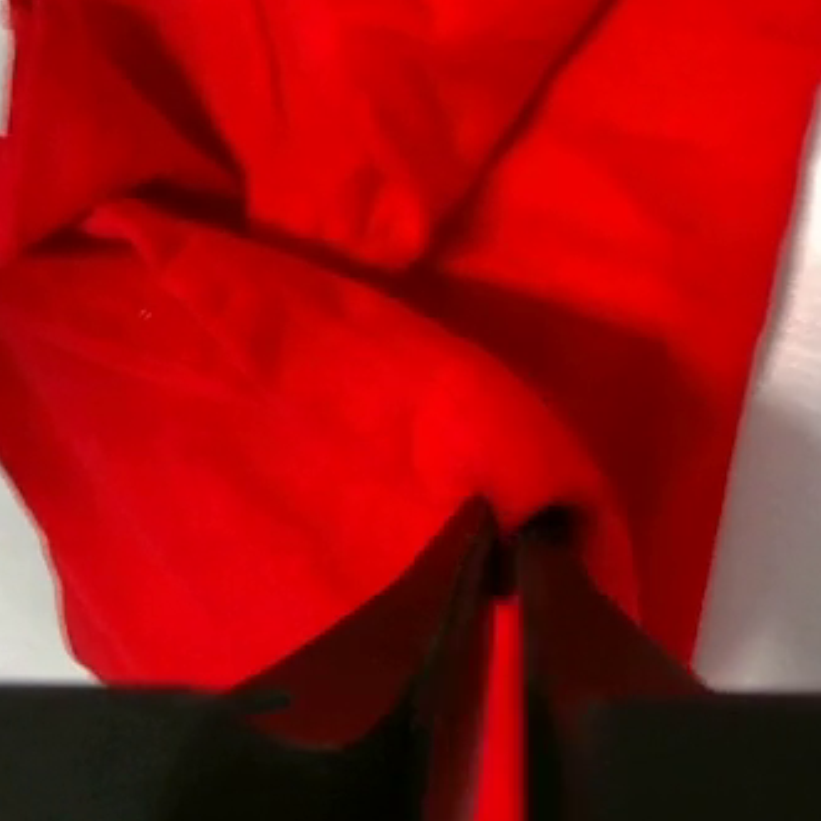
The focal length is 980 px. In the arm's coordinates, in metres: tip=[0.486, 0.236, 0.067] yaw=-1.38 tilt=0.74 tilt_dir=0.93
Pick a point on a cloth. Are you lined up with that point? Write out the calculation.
Cloth: pixel (375, 174)
Where the gripper would land if it went straight down: (625, 437)
Error right in the picture ≈ -0.048 m
Error up in the picture ≈ 0.045 m
Picture right, in the arm's axes = (cos(yaw), sin(yaw)) = (cos(-1.38), sin(-1.38)) = (0.190, -0.982)
Picture up, in the arm's axes = (-sin(yaw), cos(yaw)) = (0.982, 0.190)
Move = error right × picture right + error up × picture up = -0.048 × (0.190, -0.982) + 0.045 × (0.982, 0.190) = (0.035, 0.056) m
Target = tip + move = (0.486, 0.236) + (0.035, 0.056) = (0.521, 0.292) m
Distance to move = √(0.035² + 0.056²) = 0.066 m
Lined up (within 0.02 m)? 0.066 ≥ 0.02, so no
